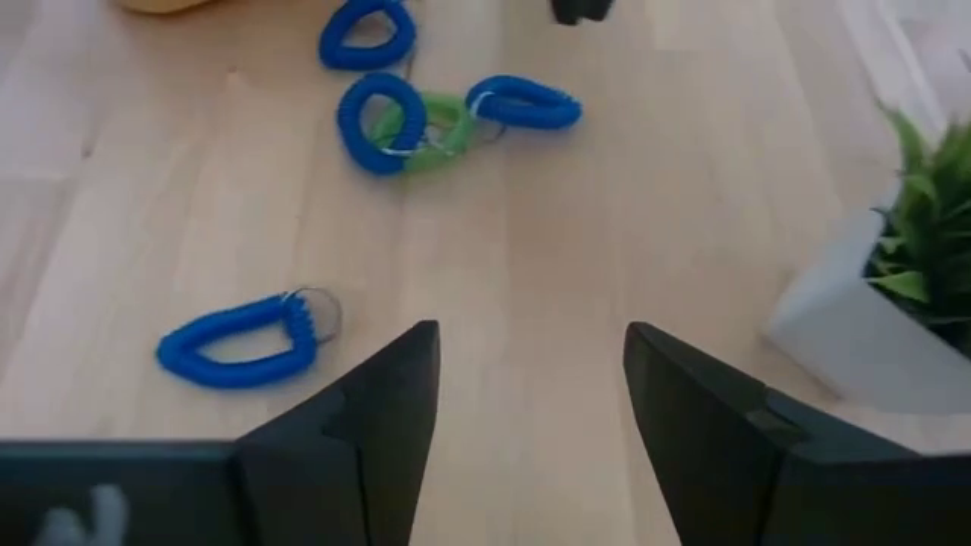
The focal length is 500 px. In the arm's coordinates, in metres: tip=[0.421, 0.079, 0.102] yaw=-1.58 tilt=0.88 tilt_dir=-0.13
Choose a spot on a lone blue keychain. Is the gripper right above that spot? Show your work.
Lone blue keychain: at (235, 342)
Spot straight below the gripper: (478, 439)
Offset right in the picture ≈ -0.096 m
Offset up in the picture ≈ 0.033 m
Picture right, in the arm's axes = (cos(yaw), sin(yaw)) = (cos(-1.58), sin(-1.58)) = (-0.009, -1.000)
Picture up, in the arm's axes = (-sin(yaw), cos(yaw)) = (1.000, -0.009)
Move = offset right × picture right + offset up × picture up = -0.096 × (-0.009, -1.000) + 0.033 × (1.000, -0.009) = (0.034, 0.096) m
Target = tip + move = (0.421, 0.079) + (0.034, 0.096) = (0.455, 0.175) m
Distance to move = √(0.034² + 0.096²) = 0.102 m
Lined up (within 0.02 m)? 0.102 ≥ 0.02, so no
